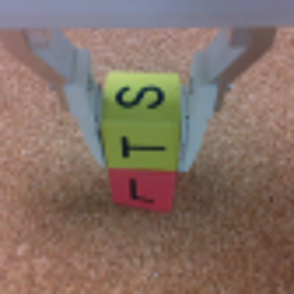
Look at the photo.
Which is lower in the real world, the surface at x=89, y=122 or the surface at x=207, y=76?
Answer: the surface at x=89, y=122
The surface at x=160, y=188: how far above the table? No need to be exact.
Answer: 21 millimeters
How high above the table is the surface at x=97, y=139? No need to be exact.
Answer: 51 millimeters
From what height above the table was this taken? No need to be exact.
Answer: 182 millimeters
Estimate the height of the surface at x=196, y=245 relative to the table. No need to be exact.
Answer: 0 millimeters
